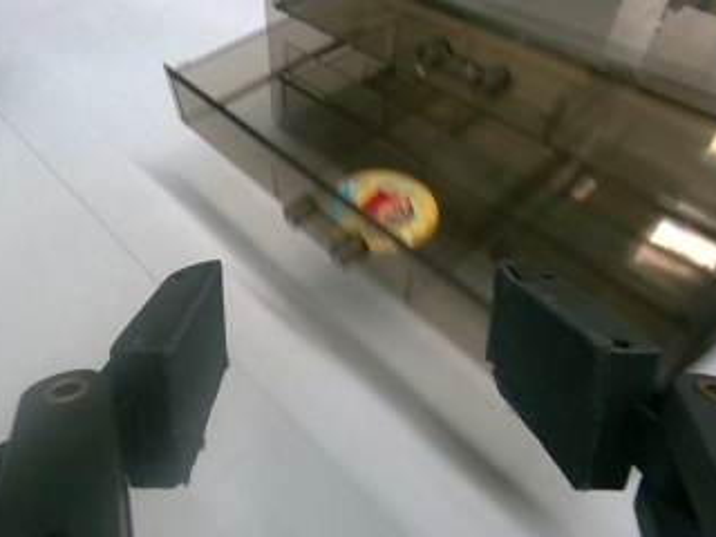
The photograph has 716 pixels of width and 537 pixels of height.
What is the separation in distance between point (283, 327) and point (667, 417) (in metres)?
0.153

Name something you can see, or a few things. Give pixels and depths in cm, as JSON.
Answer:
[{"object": "small handle", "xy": [323, 231], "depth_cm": 17.3}]

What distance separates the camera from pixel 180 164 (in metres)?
0.264

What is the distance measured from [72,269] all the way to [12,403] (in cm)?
6.5

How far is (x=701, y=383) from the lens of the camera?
6.9 cm

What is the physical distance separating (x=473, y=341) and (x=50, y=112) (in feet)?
0.952

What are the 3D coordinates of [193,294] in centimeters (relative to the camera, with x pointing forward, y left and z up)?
(8.2, 2.8, -0.4)

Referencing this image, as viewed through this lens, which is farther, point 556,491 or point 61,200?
point 61,200

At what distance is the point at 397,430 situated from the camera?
180 millimetres

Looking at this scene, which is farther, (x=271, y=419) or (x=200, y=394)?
(x=271, y=419)

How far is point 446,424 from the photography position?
18.3cm

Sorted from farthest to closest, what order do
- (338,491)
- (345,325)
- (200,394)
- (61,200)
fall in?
(61,200)
(345,325)
(338,491)
(200,394)

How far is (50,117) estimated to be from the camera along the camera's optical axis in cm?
28.5

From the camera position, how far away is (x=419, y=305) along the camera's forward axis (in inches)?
6.61

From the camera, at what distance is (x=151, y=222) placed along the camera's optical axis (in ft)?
0.772

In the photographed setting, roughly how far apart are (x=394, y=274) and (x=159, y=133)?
0.194 metres

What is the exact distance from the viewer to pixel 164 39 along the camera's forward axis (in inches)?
13.97

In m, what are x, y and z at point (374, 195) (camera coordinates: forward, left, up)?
(0.198, -0.006, 0.029)
